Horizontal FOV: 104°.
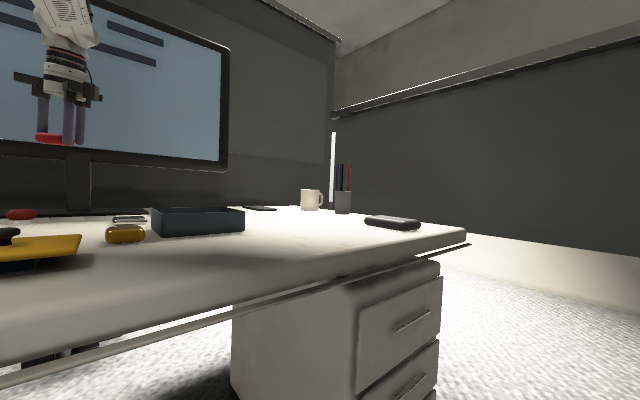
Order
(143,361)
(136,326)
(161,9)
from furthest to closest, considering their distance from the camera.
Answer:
(143,361), (161,9), (136,326)

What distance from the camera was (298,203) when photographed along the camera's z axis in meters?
1.523

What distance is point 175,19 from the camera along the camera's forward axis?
3.446ft

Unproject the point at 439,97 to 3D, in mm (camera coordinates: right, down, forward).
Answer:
(482, -413, 1021)

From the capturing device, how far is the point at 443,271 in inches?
108.55

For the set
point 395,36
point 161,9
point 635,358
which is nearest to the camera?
point 161,9

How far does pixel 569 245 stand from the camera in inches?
28.97

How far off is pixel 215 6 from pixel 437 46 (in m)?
2.805

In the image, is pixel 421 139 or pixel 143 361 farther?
pixel 143 361

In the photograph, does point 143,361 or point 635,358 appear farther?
point 635,358

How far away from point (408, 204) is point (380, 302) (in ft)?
2.042

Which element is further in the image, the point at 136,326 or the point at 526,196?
the point at 526,196

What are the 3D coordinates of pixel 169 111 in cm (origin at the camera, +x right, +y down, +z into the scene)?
(-50.2, -29.5, 84.4)

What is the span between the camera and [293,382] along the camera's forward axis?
2.336 ft

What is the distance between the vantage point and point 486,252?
2.623 metres

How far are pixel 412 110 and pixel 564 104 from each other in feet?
1.620

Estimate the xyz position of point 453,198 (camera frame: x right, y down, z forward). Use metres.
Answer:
(0.516, -0.006, 0.979)

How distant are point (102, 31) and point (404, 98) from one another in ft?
3.493

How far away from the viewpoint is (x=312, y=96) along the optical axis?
1.536 metres

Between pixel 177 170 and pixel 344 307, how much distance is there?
3.050ft

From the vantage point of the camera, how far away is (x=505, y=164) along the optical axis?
85.3 centimetres

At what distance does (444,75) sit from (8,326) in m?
3.584

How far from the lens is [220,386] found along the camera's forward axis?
41.65 inches
